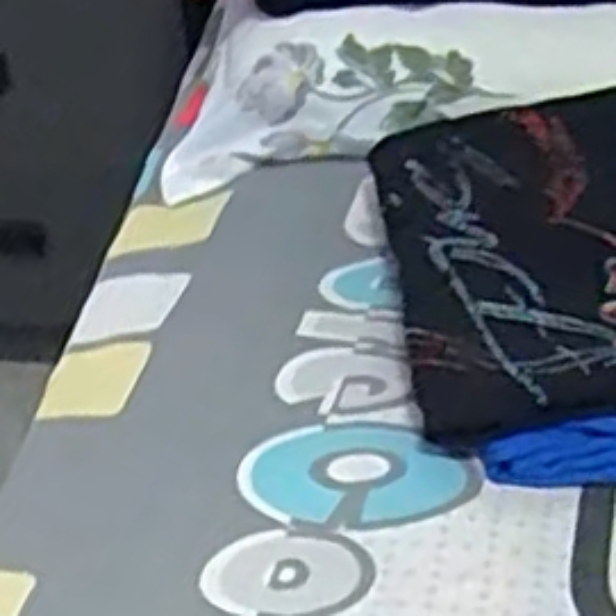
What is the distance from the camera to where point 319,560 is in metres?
0.636

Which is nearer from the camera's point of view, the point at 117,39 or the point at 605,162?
the point at 605,162

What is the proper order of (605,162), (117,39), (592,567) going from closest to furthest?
1. (592,567)
2. (605,162)
3. (117,39)

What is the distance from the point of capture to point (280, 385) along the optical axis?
28.50 inches

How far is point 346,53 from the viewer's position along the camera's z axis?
0.893 m

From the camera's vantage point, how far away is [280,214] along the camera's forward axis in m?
0.867

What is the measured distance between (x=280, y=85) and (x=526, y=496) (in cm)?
36.9

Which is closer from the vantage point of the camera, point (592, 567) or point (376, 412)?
point (592, 567)

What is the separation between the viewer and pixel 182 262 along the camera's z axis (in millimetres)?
847

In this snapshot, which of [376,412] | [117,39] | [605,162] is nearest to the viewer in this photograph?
[376,412]

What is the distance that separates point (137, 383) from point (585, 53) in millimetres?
373

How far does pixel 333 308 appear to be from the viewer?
2.572ft

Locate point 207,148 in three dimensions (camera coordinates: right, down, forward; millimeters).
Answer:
(-70, -111, 921)

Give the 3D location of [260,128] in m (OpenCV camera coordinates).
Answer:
(-0.033, -0.124, 0.908)

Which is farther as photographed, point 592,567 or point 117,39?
point 117,39

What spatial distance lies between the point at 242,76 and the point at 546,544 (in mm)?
432

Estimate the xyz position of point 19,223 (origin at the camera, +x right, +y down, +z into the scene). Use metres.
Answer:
(-0.304, -0.089, 1.391)

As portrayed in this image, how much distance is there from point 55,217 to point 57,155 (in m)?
0.078

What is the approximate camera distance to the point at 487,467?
66.9 centimetres

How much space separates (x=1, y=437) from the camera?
56.71 inches

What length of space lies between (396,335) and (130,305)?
0.566 feet

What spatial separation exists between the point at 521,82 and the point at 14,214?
68.8 centimetres

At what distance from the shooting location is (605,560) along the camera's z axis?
0.614m
